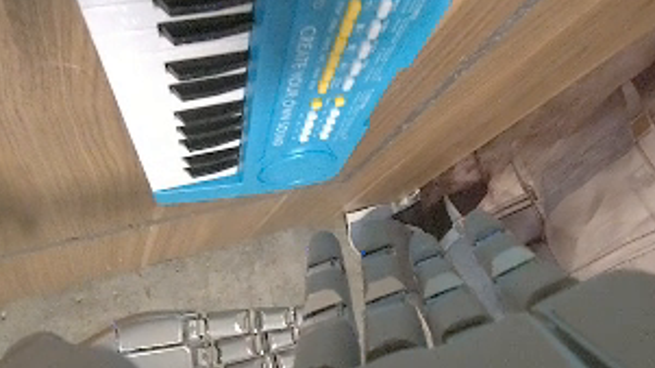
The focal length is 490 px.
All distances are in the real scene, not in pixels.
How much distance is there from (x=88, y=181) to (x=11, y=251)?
0.169 metres

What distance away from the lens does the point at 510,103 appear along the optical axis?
61.5 cm

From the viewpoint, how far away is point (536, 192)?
2.224 feet

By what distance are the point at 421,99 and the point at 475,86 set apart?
0.064m

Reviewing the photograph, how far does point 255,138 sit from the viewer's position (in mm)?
325

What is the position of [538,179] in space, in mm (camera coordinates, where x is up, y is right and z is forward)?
(4, 295, 669)

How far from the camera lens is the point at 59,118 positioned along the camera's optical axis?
0.312 meters

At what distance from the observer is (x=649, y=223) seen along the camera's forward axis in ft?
1.750

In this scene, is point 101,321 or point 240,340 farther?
point 101,321

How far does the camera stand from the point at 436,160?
0.764 m

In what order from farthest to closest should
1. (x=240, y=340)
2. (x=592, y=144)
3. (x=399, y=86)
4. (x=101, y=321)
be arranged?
1. (x=101, y=321)
2. (x=592, y=144)
3. (x=399, y=86)
4. (x=240, y=340)

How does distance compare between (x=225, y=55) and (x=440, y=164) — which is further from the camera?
(x=440, y=164)

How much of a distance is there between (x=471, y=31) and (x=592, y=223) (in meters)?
0.328

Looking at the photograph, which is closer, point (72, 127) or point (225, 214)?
point (72, 127)

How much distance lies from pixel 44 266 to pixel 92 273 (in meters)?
0.099

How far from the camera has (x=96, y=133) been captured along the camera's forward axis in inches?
13.55

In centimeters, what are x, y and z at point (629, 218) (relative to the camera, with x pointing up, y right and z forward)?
(-3.8, 35.1, 54.7)

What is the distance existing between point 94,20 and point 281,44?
0.076 m

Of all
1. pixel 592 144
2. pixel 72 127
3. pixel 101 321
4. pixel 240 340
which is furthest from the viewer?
pixel 101 321

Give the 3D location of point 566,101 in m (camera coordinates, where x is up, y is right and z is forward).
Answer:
(0.097, 0.311, 0.629)

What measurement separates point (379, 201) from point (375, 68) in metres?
0.688

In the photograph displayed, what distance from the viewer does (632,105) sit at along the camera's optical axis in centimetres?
55.0

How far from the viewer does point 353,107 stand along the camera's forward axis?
0.311 meters
